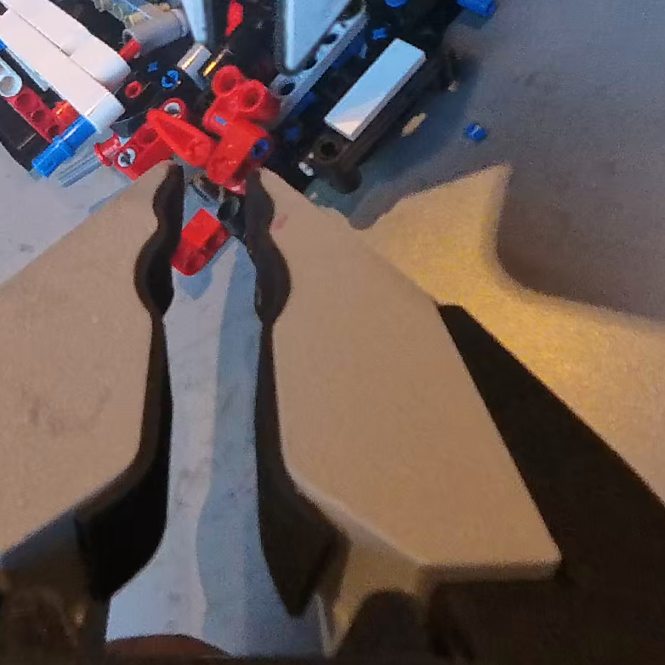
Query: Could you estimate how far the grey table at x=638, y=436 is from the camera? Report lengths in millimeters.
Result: 142 millimeters
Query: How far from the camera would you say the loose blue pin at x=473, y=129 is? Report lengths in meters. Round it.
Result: 0.16 meters
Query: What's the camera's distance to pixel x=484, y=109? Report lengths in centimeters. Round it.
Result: 17 centimeters
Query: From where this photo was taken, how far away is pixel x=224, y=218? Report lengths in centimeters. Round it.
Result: 16 centimeters
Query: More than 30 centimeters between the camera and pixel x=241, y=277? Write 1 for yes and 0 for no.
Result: 0
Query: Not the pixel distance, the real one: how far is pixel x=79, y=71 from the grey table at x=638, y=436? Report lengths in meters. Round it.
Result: 0.14 meters
